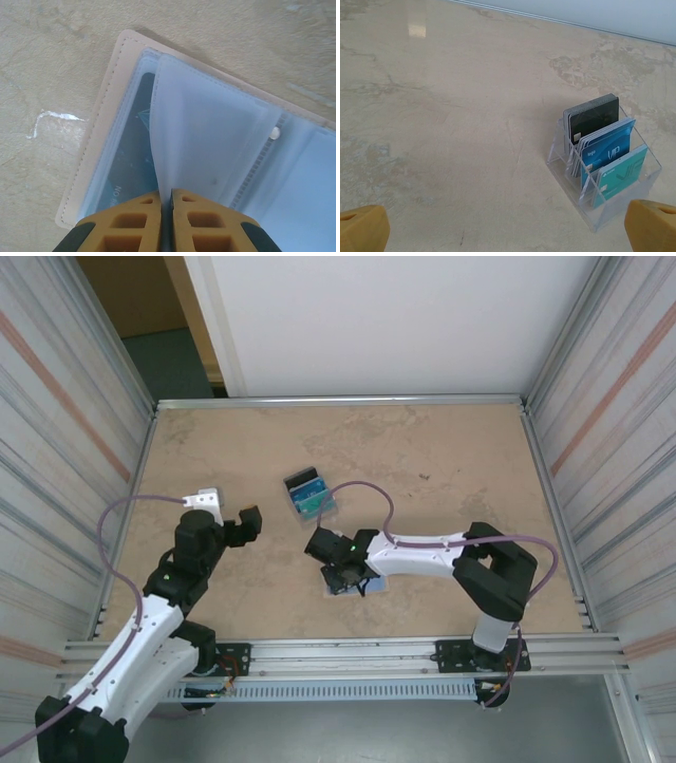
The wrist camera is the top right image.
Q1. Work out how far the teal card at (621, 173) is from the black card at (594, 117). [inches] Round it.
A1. Somewhere around 3 inches.

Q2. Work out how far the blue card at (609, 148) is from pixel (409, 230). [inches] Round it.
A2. Somewhere around 9 inches.

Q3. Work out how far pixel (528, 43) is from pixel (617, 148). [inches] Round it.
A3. Somewhere around 10 inches.

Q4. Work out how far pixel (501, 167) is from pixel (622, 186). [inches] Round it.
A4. Somewhere around 6 inches.

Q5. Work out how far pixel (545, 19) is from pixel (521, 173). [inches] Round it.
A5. Somewhere around 15 inches.

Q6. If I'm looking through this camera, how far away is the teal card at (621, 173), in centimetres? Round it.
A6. 28 centimetres.

